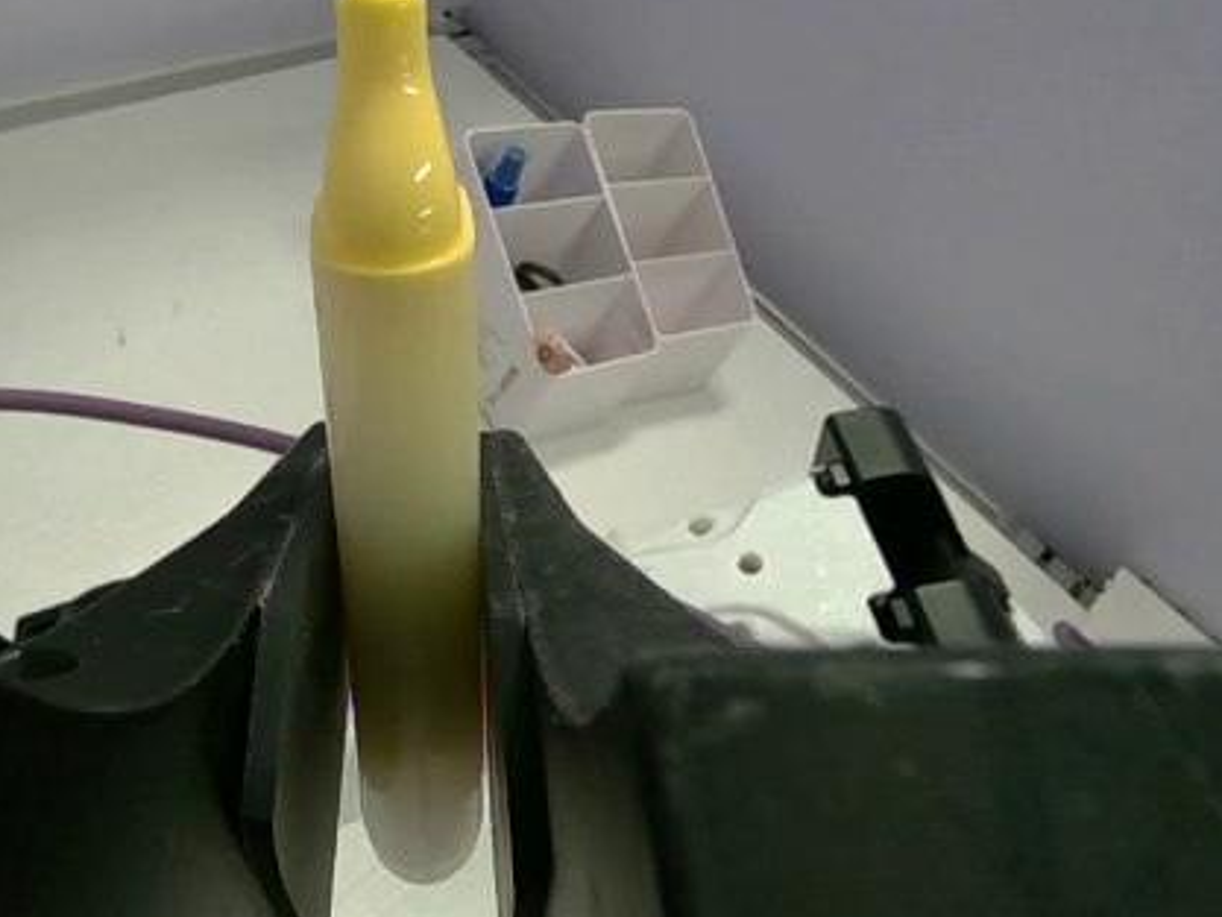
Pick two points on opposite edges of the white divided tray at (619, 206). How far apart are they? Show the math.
Physical size ≈ 18.3 cm
Edges: (583, 120), (624, 398)
Apparent size = √((624 - 583)² + (398 - 120)²) = 281 px
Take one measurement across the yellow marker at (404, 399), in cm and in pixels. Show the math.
Physical size ≈ 1.4 cm
Edges: (327, 403), (476, 396)
Apparent size = √((476 - 327)² + (403 - 396)²) = 149 px
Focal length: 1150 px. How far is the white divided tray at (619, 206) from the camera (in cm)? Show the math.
Distance = focal length · physical size / apparent size = 1150 · 18.3 / 281 = 74.9 cm
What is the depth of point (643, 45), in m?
0.981
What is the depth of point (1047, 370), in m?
0.824
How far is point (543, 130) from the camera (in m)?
0.732
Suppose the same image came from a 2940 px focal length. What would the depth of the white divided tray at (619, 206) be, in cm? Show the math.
Distance = focal length · physical size / apparent size = 2940 · 18.3 / 281 = 191.5 cm
